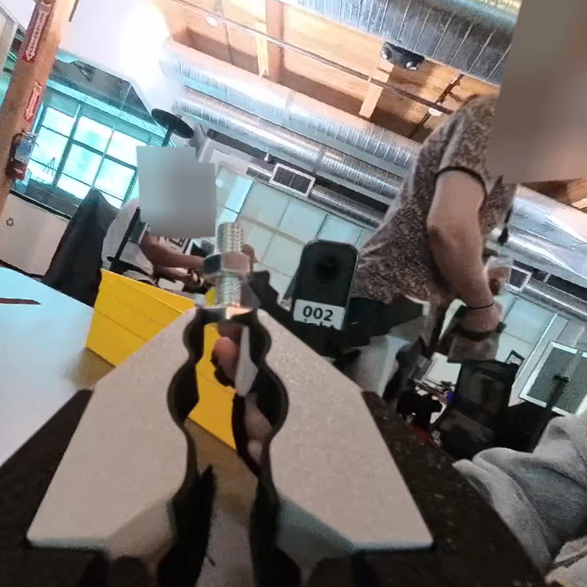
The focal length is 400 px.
pixel (84, 493) z-depth	60mm.
range pixel (329, 134) to pixel (69, 501)	5229mm.
further back: pixel (413, 259) or pixel (237, 463)	Pixel (413, 259).
